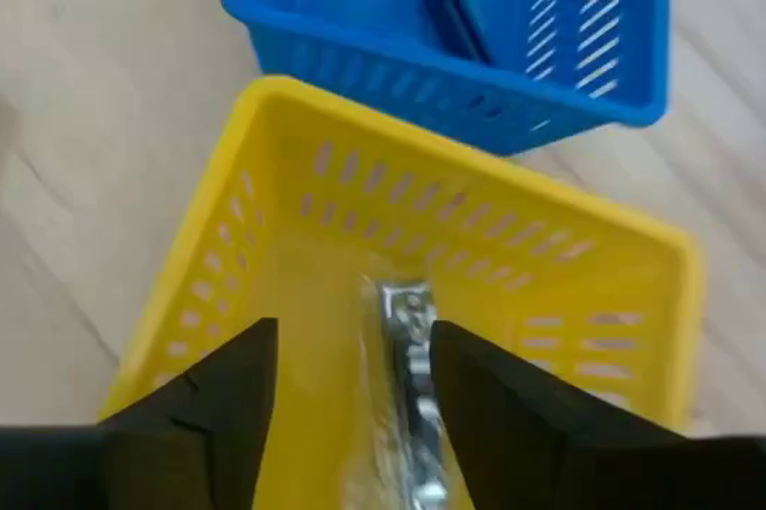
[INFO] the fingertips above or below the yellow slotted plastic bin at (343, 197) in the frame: Below
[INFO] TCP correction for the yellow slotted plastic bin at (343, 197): Left 0in; up 1in
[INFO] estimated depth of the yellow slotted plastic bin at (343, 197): 5in
